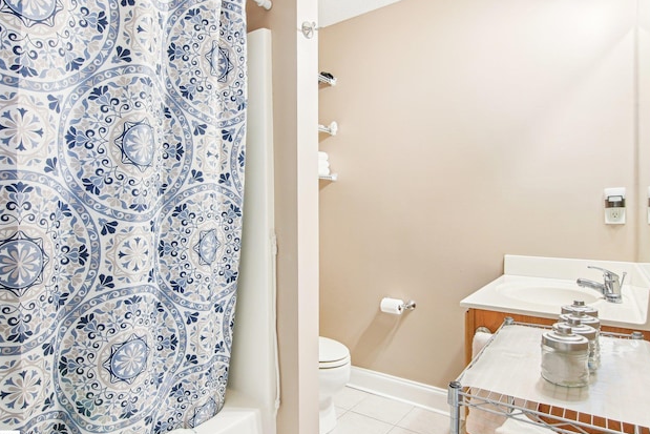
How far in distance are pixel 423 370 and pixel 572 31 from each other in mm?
2099

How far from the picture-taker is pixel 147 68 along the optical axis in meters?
0.99

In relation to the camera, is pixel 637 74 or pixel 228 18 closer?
pixel 228 18

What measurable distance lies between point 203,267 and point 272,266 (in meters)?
0.24

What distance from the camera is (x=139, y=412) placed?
0.97 m

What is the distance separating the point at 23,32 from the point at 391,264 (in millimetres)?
2197

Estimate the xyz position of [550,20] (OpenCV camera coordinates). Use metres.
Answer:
(1.21, -1.05, 2.02)

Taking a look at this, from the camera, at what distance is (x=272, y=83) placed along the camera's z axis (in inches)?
52.1

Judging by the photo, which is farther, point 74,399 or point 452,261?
point 452,261

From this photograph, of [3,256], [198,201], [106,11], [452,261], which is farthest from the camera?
[452,261]

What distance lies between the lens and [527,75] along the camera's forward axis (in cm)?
210

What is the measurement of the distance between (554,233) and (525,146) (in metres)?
0.50

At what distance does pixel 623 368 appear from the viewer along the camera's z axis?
1007 mm

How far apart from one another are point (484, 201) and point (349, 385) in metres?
1.58

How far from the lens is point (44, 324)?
2.75ft

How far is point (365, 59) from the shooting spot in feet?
8.79

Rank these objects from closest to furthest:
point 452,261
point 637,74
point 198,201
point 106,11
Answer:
point 106,11 → point 198,201 → point 637,74 → point 452,261

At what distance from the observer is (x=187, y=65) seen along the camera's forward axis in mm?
1150

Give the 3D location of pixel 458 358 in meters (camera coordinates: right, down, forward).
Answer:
(0.80, 0.85, 2.29)

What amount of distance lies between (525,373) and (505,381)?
0.26 feet

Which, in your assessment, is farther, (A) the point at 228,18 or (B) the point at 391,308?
(B) the point at 391,308

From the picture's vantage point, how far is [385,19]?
2.59 metres

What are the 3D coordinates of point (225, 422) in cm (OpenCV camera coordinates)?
(-32, 65, 120)
